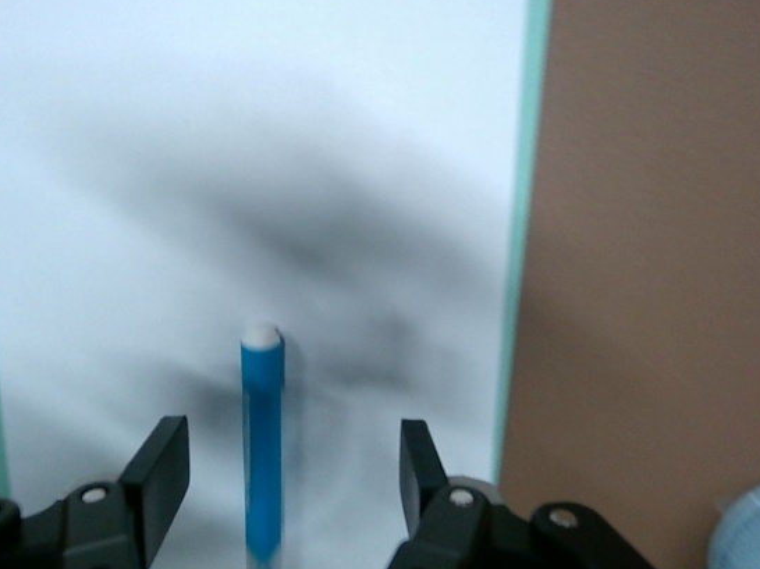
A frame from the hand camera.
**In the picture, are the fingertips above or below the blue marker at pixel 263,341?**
below

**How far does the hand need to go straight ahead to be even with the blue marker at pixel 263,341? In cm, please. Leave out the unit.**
5.1

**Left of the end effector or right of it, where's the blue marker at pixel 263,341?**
left

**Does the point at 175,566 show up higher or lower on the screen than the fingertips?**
lower

